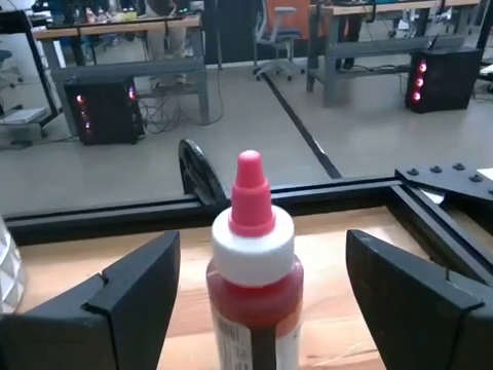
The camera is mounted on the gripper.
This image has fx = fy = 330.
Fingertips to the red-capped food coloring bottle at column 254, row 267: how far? 1.1 cm.
